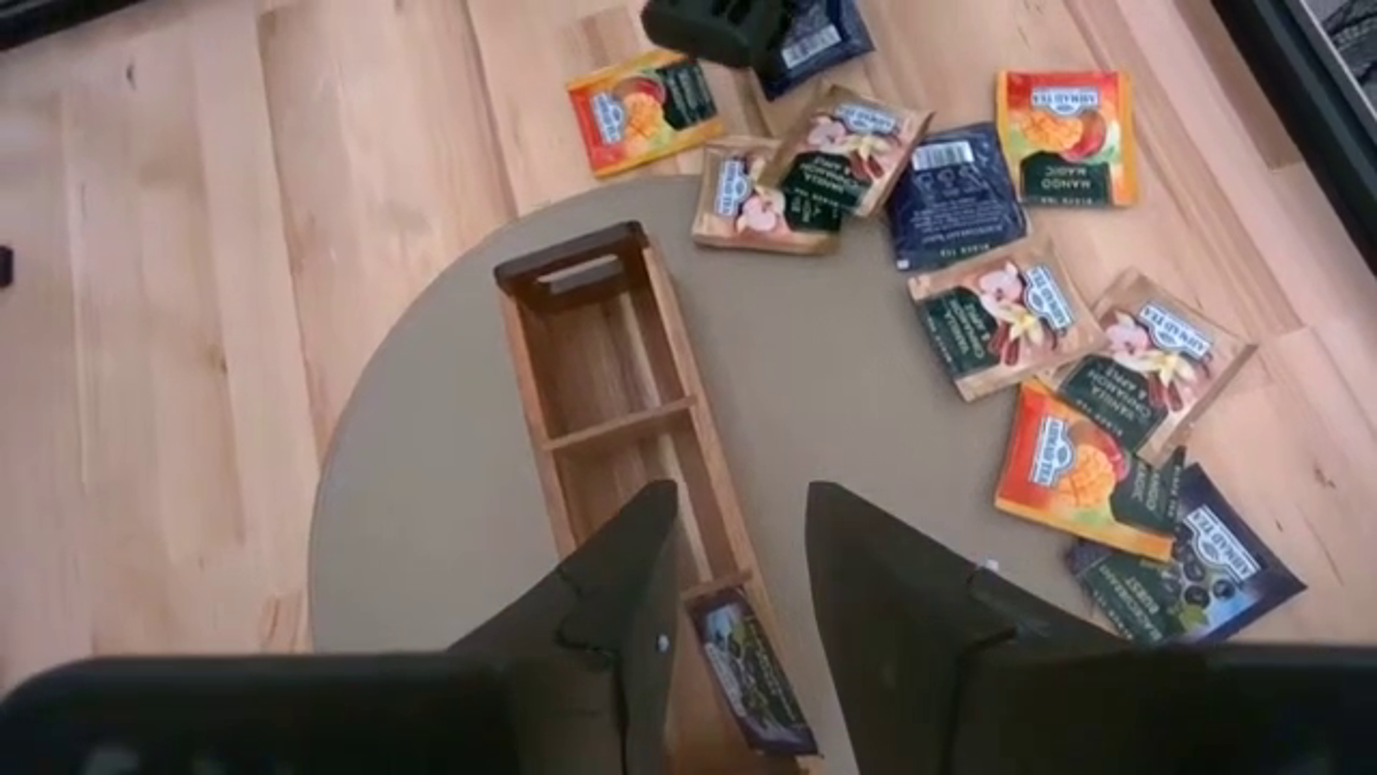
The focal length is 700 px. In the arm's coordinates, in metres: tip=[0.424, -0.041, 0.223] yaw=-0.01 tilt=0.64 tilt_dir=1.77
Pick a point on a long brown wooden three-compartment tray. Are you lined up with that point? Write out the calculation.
Long brown wooden three-compartment tray: at (586, 377)
Where the gripper would land if it went straight down: (779, 559)
Offset right in the picture ≈ -0.094 m
Offset up in the picture ≈ 0.089 m
Picture right, in the arm's axes = (cos(yaw), sin(yaw)) = (cos(-0.01), sin(-0.01)) = (1.000, -0.010)
Picture up, in the arm's axes = (-sin(yaw), cos(yaw)) = (0.010, 1.000)
Move = offset right × picture right + offset up × picture up = -0.094 × (1.000, -0.010) + 0.089 × (0.010, 1.000) = (-0.093, 0.090) m
Goal = tip + move = (0.424, -0.041) + (-0.093, 0.090) = (0.331, 0.049) m
Distance to move = √((-0.093)² + 0.090²) = 0.129 m
Lined up (within 0.02 m)? 0.129 ≥ 0.02, so no
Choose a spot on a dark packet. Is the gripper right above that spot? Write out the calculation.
Dark packet: at (1184, 601)
Where the gripper would land if it went straight down: (779, 559)
Offset right in the picture ≈ 0.172 m
Offset up in the picture ≈ -0.018 m
Picture right, in the arm's axes = (cos(yaw), sin(yaw)) = (cos(-0.01), sin(-0.01)) = (1.000, -0.010)
Picture up, in the arm's axes = (-sin(yaw), cos(yaw)) = (0.010, 1.000)
Move = offset right × picture right + offset up × picture up = 0.172 × (1.000, -0.010) + (-0.018) × (0.010, 1.000) = (0.172, -0.020) m
Goal = tip + move = (0.424, -0.041) + (0.172, -0.020) = (0.596, -0.061) m
Distance to move = √(0.172² + (-0.020)²) = 0.173 m
Lined up (within 0.02 m)? 0.173 ≥ 0.02, so no
